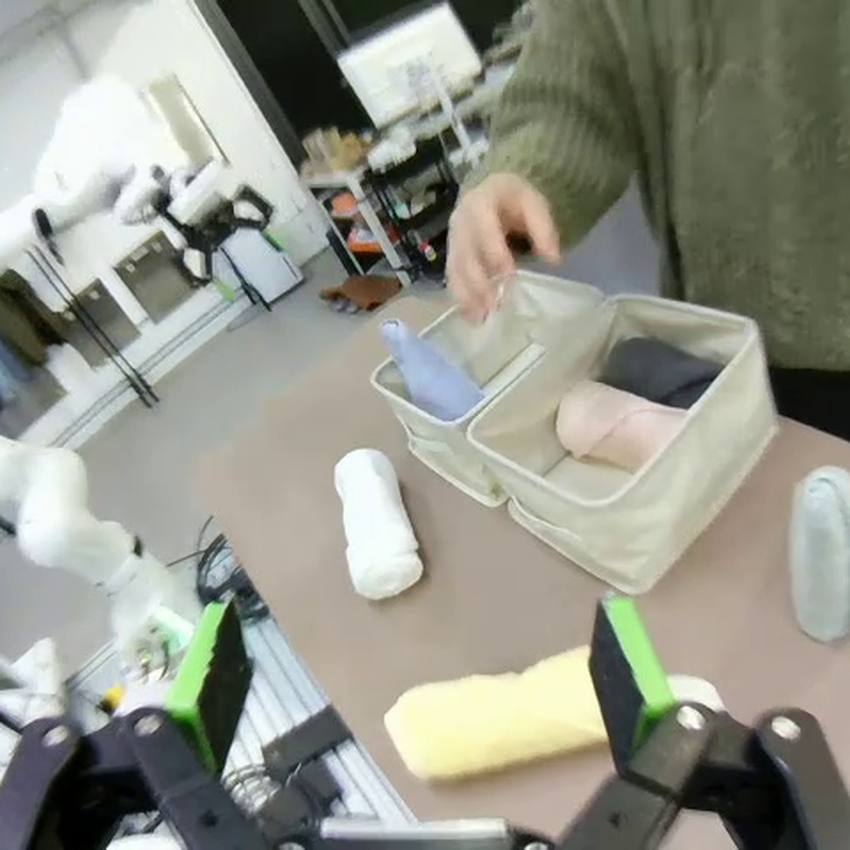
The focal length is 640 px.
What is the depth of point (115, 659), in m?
1.12
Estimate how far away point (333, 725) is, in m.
0.82
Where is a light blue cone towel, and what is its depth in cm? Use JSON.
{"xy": [431, 374], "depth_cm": 83.2}
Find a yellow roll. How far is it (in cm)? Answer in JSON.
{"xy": [519, 716], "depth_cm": 50.0}
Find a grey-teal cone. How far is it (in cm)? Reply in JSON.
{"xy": [829, 548], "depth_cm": 40.1}
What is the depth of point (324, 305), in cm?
382.6
